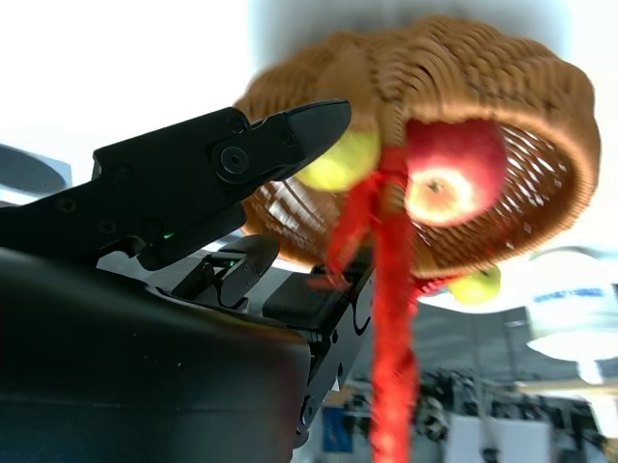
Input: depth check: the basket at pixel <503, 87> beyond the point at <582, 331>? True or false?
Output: false
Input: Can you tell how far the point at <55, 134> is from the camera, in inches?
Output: Its depth is about 12.3 in.
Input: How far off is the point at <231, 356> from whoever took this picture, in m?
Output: 0.068 m, roughly.
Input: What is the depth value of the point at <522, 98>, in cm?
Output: Maybe 14.3 cm.
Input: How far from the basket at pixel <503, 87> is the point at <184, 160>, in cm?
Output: Straight line: 12.3 cm.
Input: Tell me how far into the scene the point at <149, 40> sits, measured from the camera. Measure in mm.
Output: About 226 mm.
